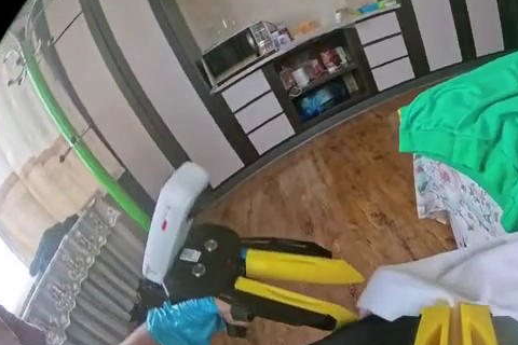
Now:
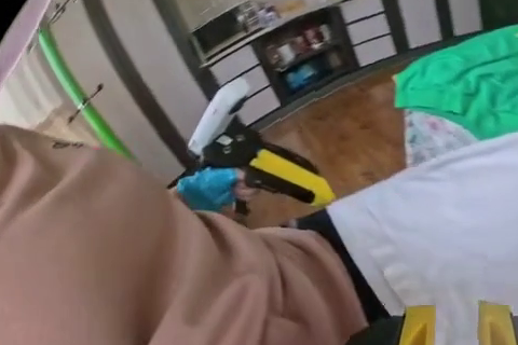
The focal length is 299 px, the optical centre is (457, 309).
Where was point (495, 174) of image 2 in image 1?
out of view
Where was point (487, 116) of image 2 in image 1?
[514, 179]
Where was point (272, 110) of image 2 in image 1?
[286, 138]
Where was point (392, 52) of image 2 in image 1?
[410, 75]
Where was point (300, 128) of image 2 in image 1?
[314, 157]
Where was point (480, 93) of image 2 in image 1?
[503, 140]
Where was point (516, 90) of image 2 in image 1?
out of view
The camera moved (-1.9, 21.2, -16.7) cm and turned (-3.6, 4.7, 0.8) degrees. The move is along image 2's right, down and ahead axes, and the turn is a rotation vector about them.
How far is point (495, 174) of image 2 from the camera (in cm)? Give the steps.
Match in image 1: out of view, so can't triangulate
Depth by eye: about 48.9 cm
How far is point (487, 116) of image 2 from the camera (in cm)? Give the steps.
Match in image 1: (514, 179)
Lens distortion: too large to triangulate
Depth by eye: about 65.8 cm
